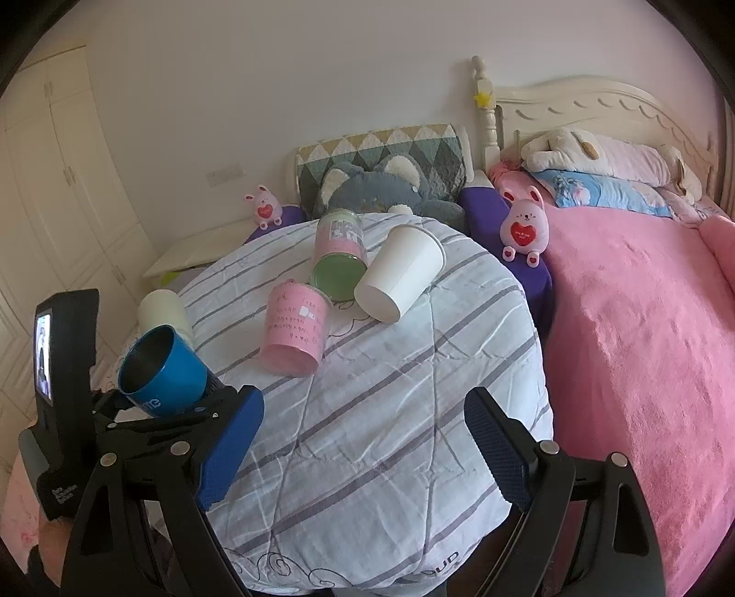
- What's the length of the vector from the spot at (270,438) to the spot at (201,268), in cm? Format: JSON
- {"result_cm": 119.8}
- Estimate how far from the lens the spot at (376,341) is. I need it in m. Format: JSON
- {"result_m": 0.270}
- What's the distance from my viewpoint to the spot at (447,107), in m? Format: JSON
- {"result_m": 0.905}
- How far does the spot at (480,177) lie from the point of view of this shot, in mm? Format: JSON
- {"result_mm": 948}
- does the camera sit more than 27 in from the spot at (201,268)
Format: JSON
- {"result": true}
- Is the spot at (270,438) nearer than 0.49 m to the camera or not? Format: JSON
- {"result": true}
